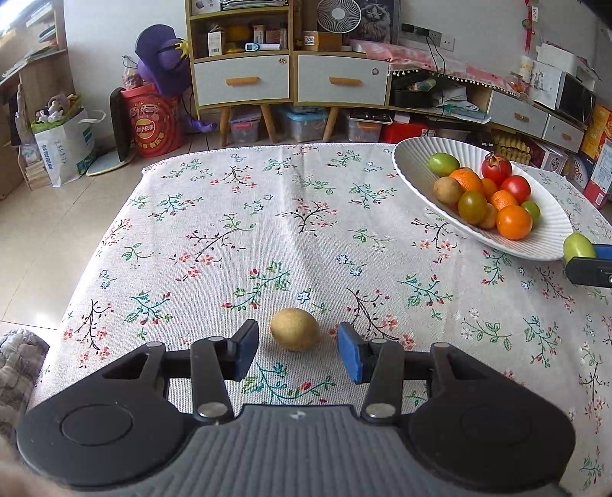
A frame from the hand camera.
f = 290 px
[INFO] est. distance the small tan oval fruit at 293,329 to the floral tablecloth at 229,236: 11.2 cm.
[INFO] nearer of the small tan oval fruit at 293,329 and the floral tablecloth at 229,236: The small tan oval fruit.
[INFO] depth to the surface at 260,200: 26.6 cm.
